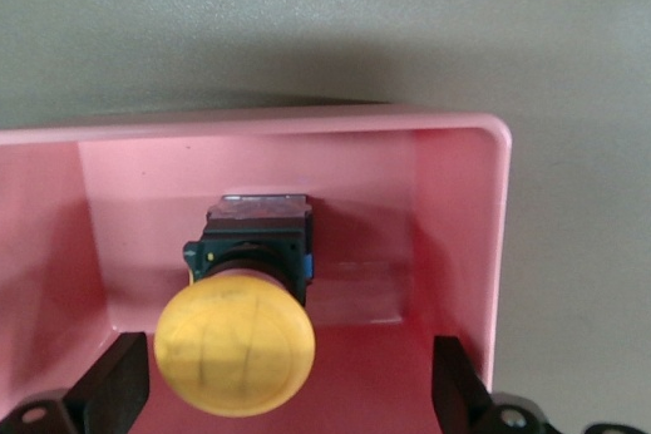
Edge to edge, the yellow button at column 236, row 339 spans 38 millimetres.
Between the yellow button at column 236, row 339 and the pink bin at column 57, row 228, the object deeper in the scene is the pink bin.
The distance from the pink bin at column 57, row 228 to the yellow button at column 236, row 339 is 90 millimetres.
